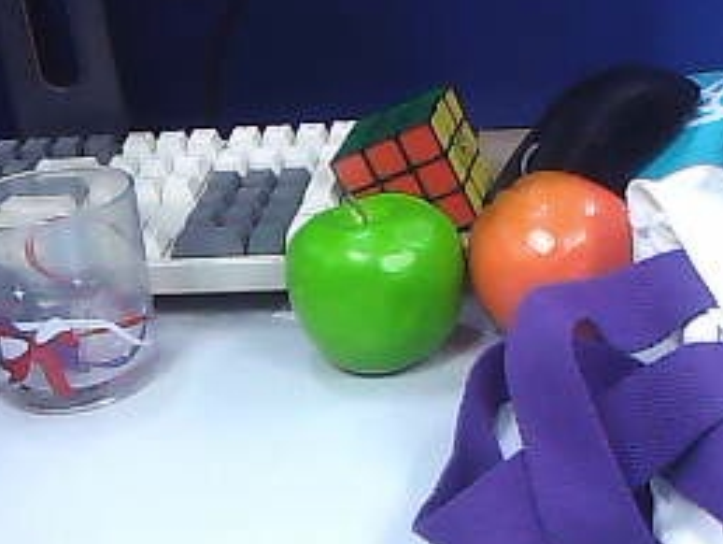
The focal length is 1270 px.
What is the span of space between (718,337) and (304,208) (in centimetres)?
25.9

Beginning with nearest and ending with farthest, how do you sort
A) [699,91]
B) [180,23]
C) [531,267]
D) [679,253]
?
[679,253] < [531,267] < [699,91] < [180,23]

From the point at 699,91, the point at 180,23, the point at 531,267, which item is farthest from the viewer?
the point at 180,23

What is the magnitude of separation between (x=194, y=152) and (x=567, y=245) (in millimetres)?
258

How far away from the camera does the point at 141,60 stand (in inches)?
30.05

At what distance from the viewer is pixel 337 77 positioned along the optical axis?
2.478 ft

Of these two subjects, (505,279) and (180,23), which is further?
(180,23)

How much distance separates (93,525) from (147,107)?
0.35 m

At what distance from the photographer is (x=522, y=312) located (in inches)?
16.36

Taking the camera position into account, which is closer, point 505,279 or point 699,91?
point 505,279

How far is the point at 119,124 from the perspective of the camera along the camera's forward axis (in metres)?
0.76

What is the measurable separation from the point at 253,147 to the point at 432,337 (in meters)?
0.20

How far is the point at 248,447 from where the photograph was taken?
518mm

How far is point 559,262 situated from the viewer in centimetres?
52.1

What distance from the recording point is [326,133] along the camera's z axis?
27.55 inches

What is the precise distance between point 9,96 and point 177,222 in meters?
0.17

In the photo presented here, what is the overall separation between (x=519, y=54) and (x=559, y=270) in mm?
252

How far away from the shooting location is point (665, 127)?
0.62m

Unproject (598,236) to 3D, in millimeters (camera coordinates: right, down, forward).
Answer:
(98, -15, 525)

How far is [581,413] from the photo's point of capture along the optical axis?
397mm

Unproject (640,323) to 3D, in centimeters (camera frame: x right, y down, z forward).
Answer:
(9.8, 1.8, 44.2)

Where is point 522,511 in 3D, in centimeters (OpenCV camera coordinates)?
(5.2, 7.7, 40.8)

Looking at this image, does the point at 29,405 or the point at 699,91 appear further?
the point at 699,91
